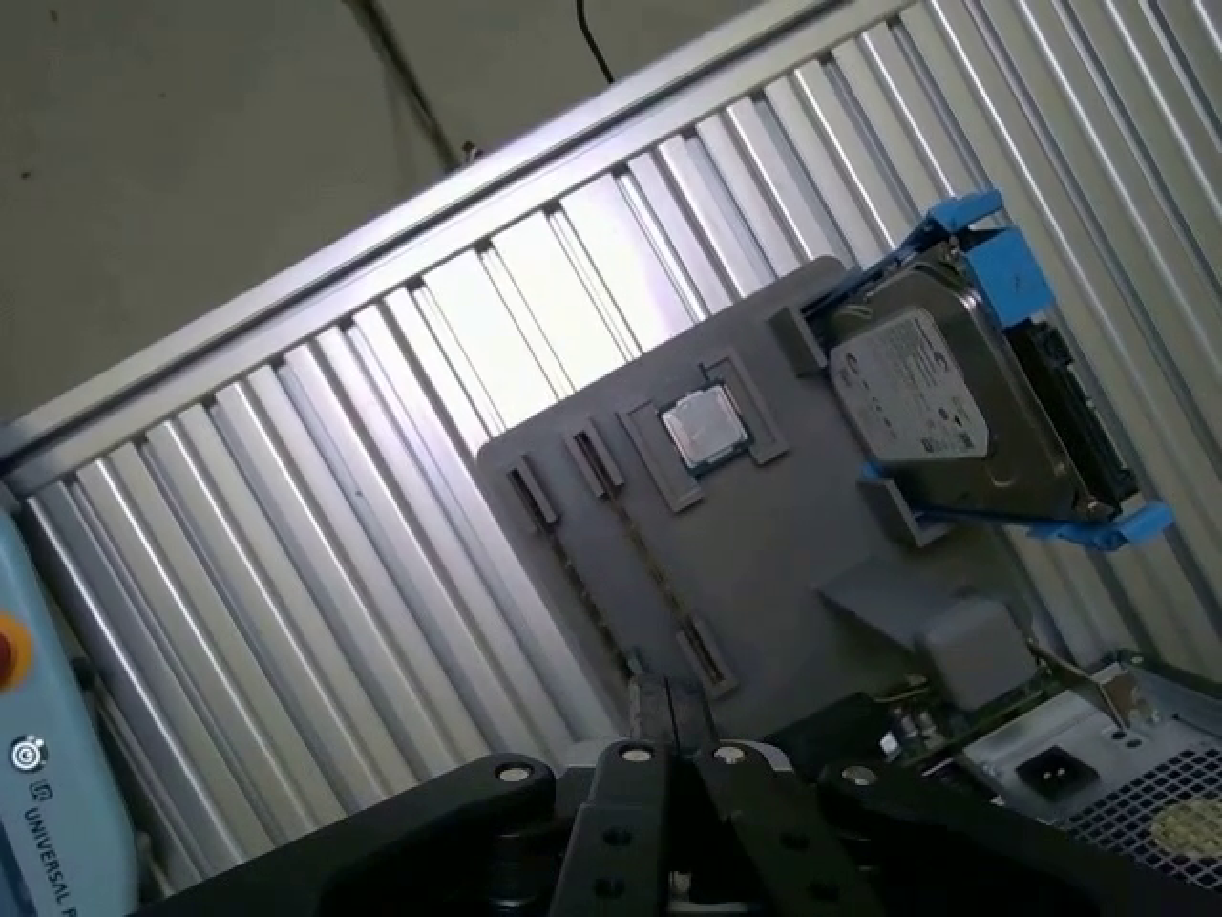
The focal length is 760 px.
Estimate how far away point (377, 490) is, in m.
0.38
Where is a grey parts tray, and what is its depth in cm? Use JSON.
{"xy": [673, 526], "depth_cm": 37.2}
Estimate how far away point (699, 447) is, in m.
0.36
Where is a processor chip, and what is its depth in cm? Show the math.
Location: (701, 421)
Opposite edges: (689, 394), (722, 460)
Size in the image = √((722 − 689)² + (460 − 394)²) = 74 px
Actual size ≈ 3.6 cm
Distance = focal length × actual size ÷ size in the image = 760 × 3.6 ÷ 74 = 37.0 cm
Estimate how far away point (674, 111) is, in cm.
37.8
